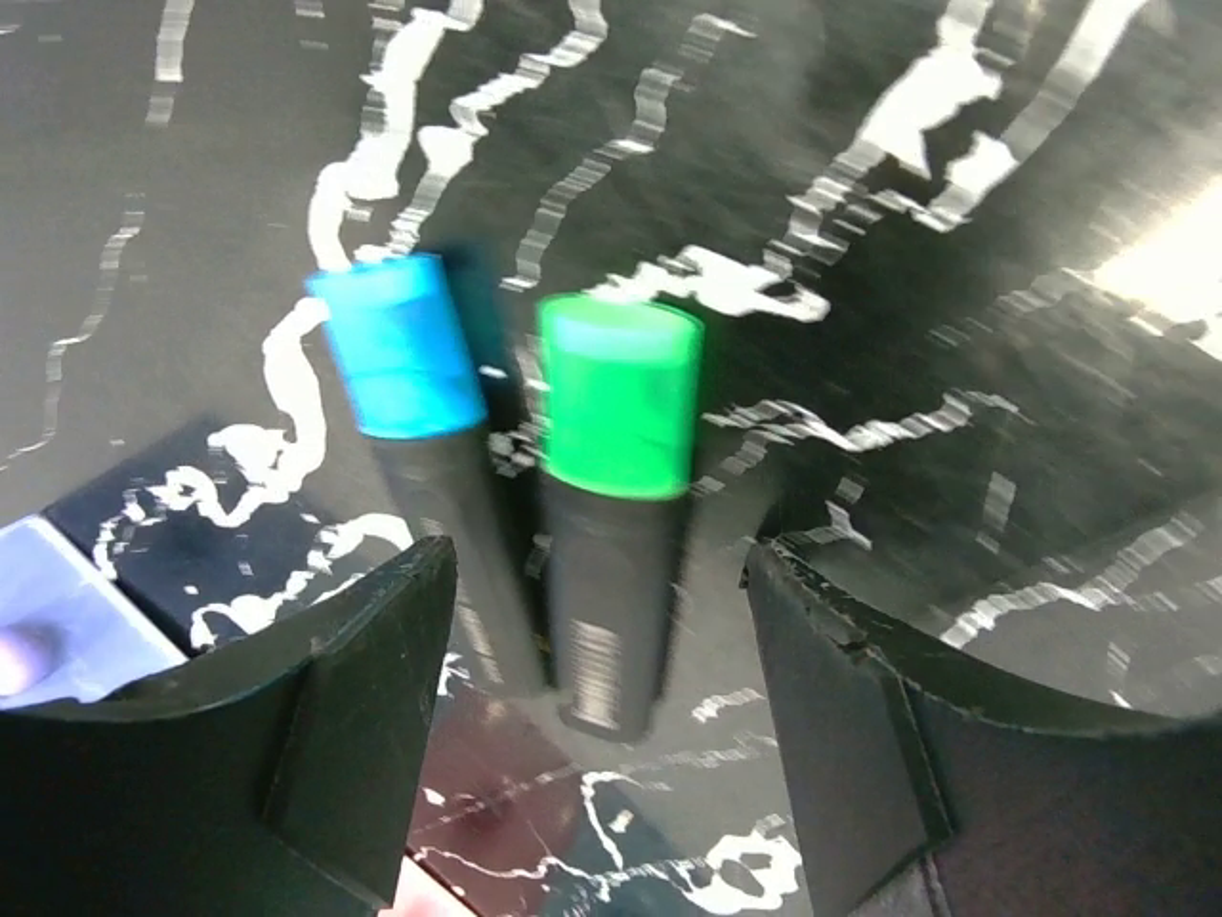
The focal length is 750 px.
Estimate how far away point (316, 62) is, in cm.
13.5
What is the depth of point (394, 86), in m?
0.132
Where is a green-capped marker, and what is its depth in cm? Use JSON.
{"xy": [621, 362], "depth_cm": 12.4}
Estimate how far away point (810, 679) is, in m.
0.111
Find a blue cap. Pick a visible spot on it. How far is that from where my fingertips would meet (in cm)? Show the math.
Where the fingertips would meet: pixel (604, 562), depth ≈ 14.9 cm
Blue cap: pixel (396, 339), depth ≈ 13.8 cm
Ahead = object depth - fingertip depth = 13.8 - 14.9 = -1.1 cm
Right of the fingertips ≈ -3.8 cm
Down from the fingertips ≈ -4.3 cm
Distance = √(ahead² + right² + down²) = √((-1.1)² + (-3.8)² + (-4.3)²) = 5.8 cm
